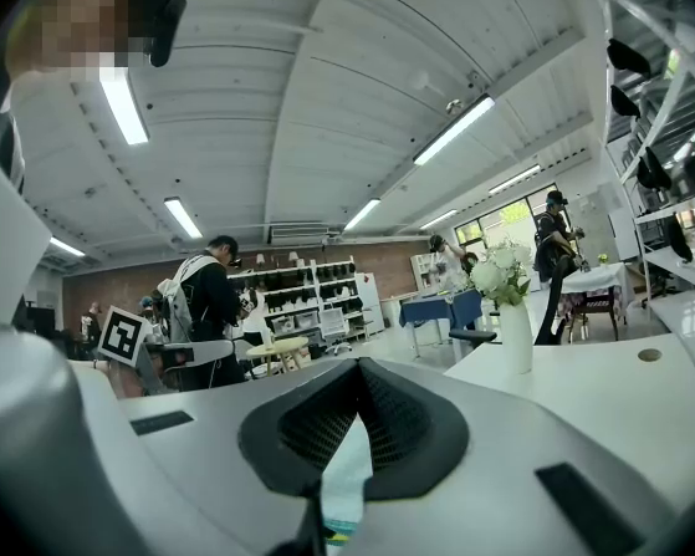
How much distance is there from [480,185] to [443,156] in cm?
148.6

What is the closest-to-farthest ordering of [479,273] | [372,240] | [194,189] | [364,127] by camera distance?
[479,273], [364,127], [194,189], [372,240]

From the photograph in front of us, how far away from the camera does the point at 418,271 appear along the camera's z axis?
4943mm

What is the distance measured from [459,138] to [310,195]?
2.605m

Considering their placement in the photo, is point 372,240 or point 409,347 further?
point 372,240

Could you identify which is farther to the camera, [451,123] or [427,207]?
[427,207]

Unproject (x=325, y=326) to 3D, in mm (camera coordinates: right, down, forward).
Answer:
(-443, 958, 3668)

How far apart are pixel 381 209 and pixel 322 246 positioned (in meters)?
1.693

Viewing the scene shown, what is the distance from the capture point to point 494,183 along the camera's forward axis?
315.4cm

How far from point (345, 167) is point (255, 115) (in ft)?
4.788

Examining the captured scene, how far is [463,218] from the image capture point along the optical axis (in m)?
4.527

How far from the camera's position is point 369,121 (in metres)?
1.771

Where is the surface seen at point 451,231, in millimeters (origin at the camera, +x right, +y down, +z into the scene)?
(2959, -1291, 4800)

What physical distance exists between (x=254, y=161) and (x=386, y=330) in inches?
173.28

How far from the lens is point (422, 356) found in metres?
2.465

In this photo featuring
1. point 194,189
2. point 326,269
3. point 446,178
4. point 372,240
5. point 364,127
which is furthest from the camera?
point 372,240

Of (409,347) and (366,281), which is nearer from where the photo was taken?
(409,347)

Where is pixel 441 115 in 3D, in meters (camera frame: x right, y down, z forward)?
(1.149, -2.008, 1.693)

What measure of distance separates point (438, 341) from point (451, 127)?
297.9 cm

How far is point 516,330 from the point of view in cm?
33.7

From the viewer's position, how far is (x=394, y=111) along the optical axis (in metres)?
1.646

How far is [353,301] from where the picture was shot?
14.313ft

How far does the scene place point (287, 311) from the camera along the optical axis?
12.402 ft
